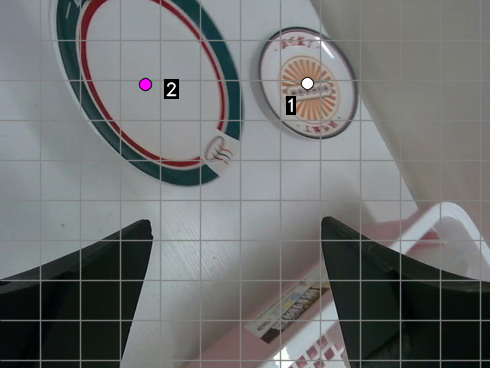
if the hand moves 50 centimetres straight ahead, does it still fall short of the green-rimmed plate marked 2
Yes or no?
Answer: no
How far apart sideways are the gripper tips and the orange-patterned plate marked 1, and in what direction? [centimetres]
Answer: 10.2 to the right
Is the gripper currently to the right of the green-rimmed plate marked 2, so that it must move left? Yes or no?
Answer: yes
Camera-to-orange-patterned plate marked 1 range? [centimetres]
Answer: 46.9
